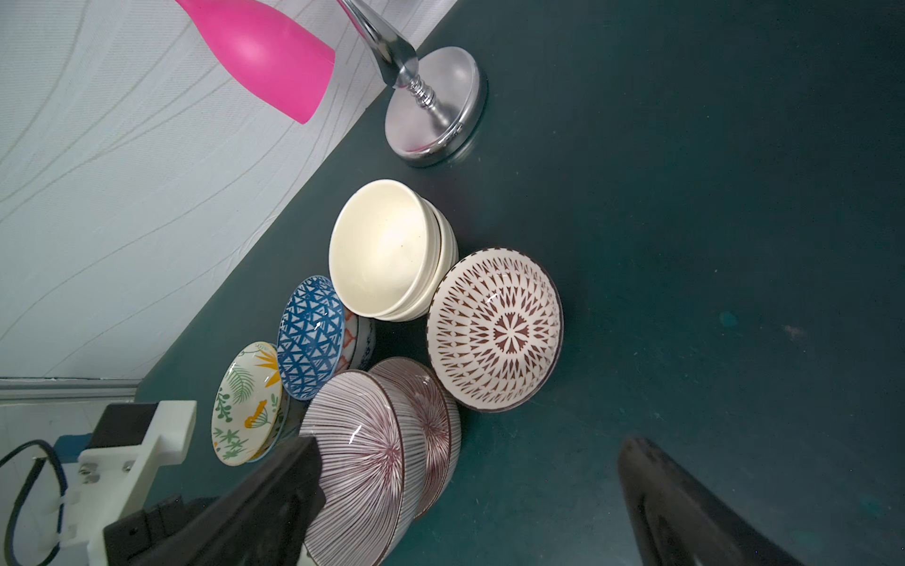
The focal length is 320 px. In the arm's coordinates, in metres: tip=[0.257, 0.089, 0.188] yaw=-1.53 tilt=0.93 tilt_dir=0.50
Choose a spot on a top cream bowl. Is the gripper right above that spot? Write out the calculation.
Top cream bowl: pixel (384, 240)
Spot straight below the gripper: (582, 423)
Offset right in the picture ≈ -0.165 m
Offset up in the picture ≈ 0.160 m
Picture right, in the arm's axes = (cos(yaw), sin(yaw)) = (cos(-1.53), sin(-1.53)) = (0.041, -0.999)
Picture up, in the arm's axes = (-sin(yaw), cos(yaw)) = (0.999, 0.041)
Move = offset right × picture right + offset up × picture up = -0.165 × (0.041, -0.999) + 0.160 × (0.999, 0.041) = (0.153, 0.171) m
Goal = tip + move = (0.257, 0.089) + (0.153, 0.171) = (0.410, 0.260) m
Length of the move = √(0.153² + 0.171²) = 0.229 m
Lined up (within 0.02 m)? 0.229 ≥ 0.02, so no
